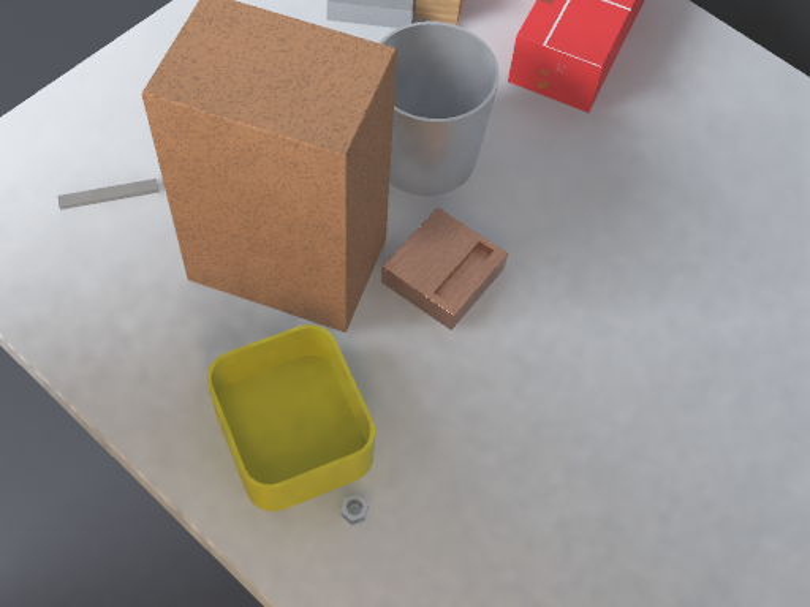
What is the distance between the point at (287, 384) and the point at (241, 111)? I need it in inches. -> 9in.
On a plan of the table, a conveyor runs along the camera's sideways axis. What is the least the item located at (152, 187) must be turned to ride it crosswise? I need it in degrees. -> 71 deg.
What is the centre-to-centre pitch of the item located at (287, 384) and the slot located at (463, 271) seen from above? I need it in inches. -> 6in.
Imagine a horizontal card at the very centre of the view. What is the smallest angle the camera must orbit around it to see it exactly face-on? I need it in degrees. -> 30 deg.
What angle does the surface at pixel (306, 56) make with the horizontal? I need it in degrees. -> 0 deg.
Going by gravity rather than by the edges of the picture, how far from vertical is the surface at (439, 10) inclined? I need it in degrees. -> 0 deg.
